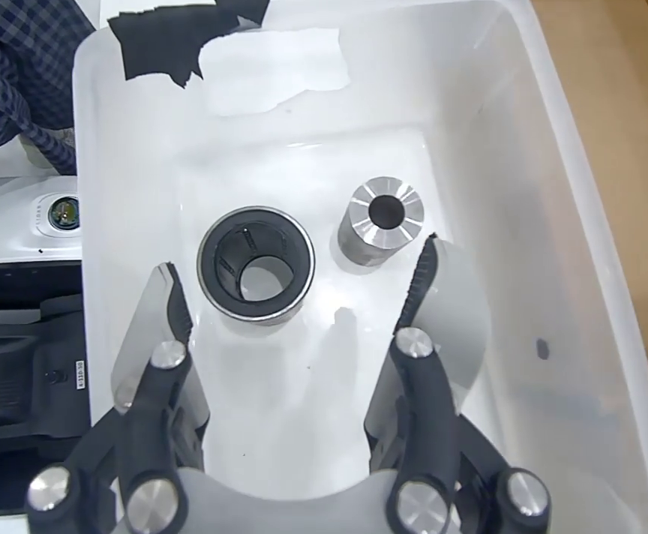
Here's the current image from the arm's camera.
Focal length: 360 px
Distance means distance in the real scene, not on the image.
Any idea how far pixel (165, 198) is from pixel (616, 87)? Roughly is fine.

It comes to 13 inches.

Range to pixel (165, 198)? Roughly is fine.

Estimated at 9 inches.

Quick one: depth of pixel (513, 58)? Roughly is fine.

Somewhere near 6 inches.

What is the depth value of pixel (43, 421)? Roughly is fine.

Approximately 18 inches.

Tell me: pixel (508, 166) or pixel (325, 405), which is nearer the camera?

Pixel (508, 166) is in front.

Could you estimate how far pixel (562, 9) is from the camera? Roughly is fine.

I'd say 11 inches.

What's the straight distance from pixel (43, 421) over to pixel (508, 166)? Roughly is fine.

The distance is about 25 inches.

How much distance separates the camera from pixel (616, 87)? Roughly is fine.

Somewhere near 10 inches.

